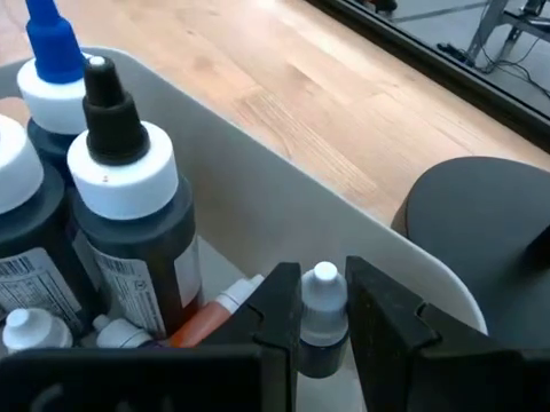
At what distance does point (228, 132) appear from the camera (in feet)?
0.49

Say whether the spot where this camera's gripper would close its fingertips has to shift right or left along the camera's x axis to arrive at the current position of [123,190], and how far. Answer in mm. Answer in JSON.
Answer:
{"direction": "left", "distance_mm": 55}

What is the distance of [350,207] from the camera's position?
12.6 centimetres

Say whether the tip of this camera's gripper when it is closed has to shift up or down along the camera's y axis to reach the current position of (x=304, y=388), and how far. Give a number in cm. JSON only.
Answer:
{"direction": "down", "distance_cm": 6.0}

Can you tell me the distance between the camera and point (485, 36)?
2.46m

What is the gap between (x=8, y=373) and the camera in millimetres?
36

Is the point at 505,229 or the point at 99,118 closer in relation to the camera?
the point at 99,118

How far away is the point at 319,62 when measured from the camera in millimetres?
356

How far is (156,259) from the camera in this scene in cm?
12.2

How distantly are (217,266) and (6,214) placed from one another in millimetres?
103

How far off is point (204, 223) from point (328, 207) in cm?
8.4

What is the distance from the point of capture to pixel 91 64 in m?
0.09

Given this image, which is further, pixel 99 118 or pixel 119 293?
pixel 119 293

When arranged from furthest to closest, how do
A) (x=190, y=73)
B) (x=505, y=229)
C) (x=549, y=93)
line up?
1. (x=549, y=93)
2. (x=190, y=73)
3. (x=505, y=229)

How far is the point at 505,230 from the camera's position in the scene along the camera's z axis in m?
0.20

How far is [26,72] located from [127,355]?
0.397 feet

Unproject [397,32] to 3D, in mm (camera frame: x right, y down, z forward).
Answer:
(126, -179, 379)

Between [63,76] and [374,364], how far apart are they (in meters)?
0.12

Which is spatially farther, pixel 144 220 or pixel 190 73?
pixel 190 73

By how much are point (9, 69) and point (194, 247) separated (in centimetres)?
10.3

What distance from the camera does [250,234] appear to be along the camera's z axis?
17.4cm

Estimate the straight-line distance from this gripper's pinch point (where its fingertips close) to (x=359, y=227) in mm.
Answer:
27

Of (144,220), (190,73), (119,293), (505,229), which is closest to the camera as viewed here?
(144,220)

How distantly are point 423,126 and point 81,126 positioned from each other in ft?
0.86

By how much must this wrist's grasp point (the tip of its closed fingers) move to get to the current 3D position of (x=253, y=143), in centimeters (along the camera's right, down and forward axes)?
(-2.2, -4.3, 3.4)

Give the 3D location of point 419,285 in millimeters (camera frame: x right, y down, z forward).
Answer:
(49, 27, 123)

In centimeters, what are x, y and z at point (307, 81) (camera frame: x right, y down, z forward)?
(2.9, -11.0, 33.0)
